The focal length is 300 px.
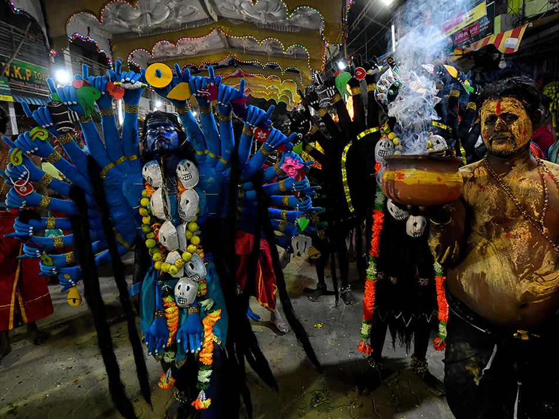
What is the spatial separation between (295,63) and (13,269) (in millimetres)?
4867

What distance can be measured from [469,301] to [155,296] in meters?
1.83

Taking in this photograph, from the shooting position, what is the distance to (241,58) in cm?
494

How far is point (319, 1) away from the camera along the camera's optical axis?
307 centimetres

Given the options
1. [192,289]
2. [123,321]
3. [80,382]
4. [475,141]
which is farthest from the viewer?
[123,321]

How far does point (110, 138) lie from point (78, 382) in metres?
2.39

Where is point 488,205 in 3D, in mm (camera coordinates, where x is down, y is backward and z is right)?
(-18, -1409, 980)

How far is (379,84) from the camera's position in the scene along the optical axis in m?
2.23

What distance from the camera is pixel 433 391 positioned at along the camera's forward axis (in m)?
2.46

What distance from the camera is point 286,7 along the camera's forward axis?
3089 mm

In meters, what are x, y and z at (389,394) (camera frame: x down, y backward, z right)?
(1.52, -2.47, 0.90)

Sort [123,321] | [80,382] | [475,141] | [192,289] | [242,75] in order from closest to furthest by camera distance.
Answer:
1. [192,289]
2. [475,141]
3. [80,382]
4. [123,321]
5. [242,75]

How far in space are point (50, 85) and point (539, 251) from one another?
2.52 metres

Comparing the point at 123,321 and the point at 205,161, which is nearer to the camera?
the point at 205,161

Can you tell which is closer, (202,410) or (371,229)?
(202,410)

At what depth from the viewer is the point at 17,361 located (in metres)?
3.19

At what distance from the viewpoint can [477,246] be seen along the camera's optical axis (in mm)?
1432

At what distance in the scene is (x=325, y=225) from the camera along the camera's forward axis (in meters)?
2.96

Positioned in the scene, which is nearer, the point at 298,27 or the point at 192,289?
the point at 192,289

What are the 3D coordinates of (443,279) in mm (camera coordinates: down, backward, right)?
(523, -2264, 1231)

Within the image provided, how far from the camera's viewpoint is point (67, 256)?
6.61ft

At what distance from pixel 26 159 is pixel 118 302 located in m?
3.35

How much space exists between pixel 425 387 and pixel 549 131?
12.1ft
